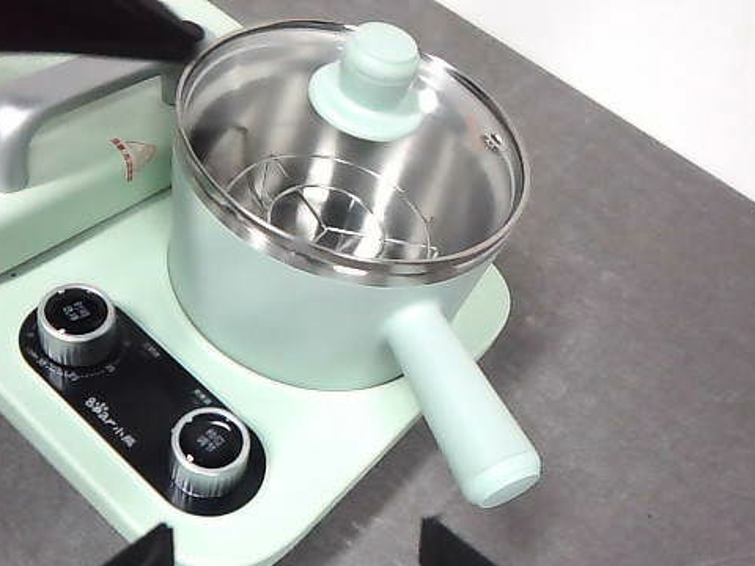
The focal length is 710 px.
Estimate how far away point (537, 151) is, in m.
0.582
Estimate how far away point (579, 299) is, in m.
0.495
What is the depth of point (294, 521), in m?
0.302
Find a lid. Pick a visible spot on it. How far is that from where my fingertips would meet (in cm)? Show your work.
Where the fingertips would meet: pixel (301, 545), depth ≈ 12.3 cm
Lid: pixel (406, 181), depth ≈ 35.2 cm
Forward = object depth - fingertip depth = 35.2 - 12.3 = 22.9 cm
Right of the fingertips ≈ 5.4 cm
Down from the fingertips ≈ -12.6 cm
Straight-line distance = √(forward² + right² + down²) = √(22.9² + 5.4² + (-12.6)²) = 26.7 cm
